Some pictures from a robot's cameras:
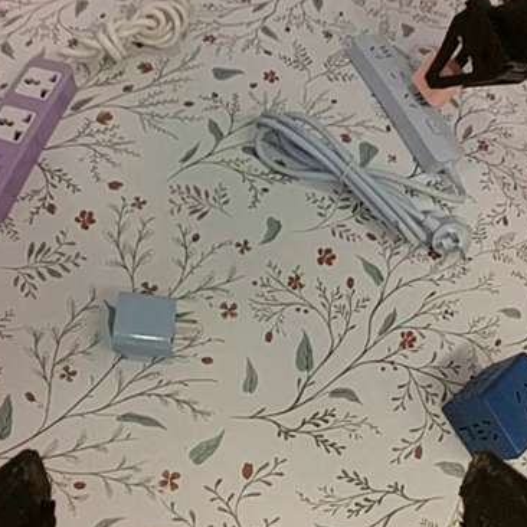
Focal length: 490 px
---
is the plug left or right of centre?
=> Right.
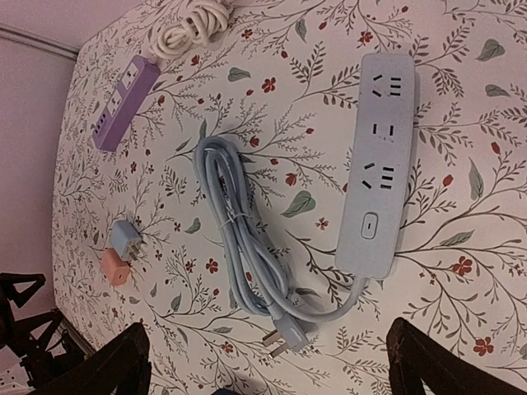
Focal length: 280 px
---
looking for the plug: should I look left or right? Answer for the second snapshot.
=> Left.
